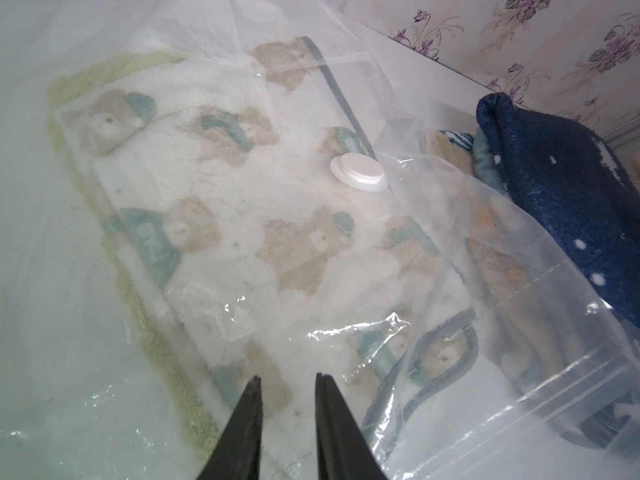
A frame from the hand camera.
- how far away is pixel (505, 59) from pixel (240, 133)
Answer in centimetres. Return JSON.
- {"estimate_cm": 58.2}
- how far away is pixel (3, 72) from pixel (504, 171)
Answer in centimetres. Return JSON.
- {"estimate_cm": 48.4}
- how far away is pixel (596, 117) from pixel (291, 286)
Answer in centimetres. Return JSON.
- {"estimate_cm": 84.7}
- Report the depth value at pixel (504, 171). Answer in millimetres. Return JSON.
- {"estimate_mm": 326}
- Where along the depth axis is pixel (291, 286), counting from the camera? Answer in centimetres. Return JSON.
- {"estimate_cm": 19.2}
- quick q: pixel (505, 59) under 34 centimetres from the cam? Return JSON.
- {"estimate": false}
